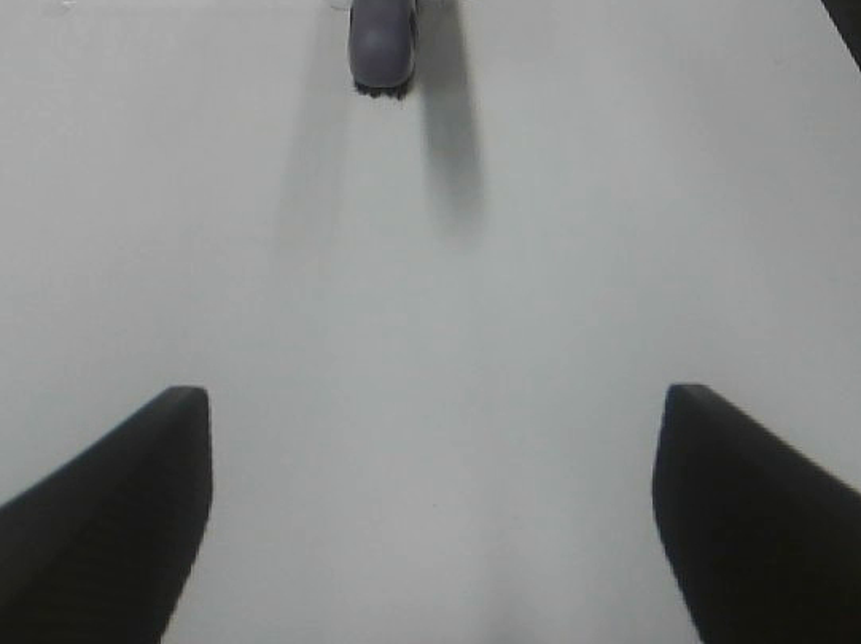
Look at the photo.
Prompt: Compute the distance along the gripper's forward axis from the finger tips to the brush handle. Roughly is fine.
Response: 29 cm

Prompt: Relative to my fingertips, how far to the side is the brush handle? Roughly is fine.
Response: left: 2 cm

